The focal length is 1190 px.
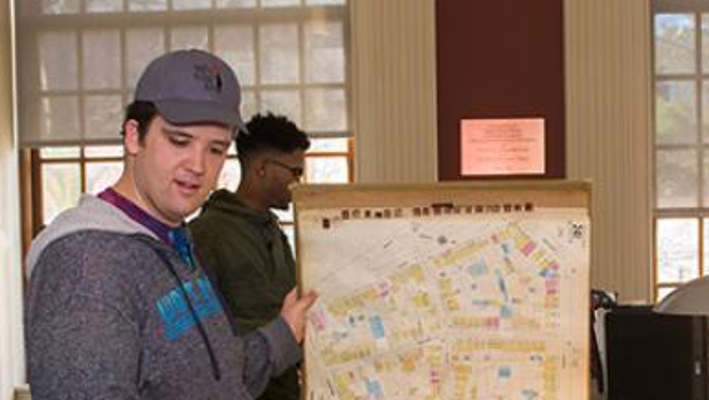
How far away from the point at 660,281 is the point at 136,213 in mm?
4828

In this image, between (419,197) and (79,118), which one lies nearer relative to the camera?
(419,197)

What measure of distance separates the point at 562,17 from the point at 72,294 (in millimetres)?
4869

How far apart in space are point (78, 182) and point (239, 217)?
118 inches

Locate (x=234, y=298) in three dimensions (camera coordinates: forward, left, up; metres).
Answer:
(3.73, 0.38, -0.31)

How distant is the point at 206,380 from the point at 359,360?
334mm

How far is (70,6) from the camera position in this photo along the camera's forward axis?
665 cm

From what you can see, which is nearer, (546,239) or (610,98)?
(546,239)

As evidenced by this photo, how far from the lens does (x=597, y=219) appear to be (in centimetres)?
612

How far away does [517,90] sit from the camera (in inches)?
248

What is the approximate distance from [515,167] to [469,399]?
4.30m

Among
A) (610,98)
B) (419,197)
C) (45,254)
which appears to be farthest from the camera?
(610,98)

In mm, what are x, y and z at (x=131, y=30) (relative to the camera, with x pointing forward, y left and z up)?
(6569, 1195, 905)

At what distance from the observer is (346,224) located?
220 cm

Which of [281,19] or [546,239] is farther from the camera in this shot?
[281,19]

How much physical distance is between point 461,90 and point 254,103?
1103 mm

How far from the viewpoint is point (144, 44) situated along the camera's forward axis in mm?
6559

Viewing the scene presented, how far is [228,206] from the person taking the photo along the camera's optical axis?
3.88m

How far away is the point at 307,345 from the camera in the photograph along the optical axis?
2.17m

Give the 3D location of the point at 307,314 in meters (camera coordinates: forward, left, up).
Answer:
(2.17, 0.09, -0.21)

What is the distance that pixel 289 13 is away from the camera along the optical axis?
6.46m

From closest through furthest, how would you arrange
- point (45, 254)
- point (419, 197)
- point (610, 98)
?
point (45, 254) < point (419, 197) < point (610, 98)

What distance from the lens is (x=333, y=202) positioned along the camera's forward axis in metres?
2.21
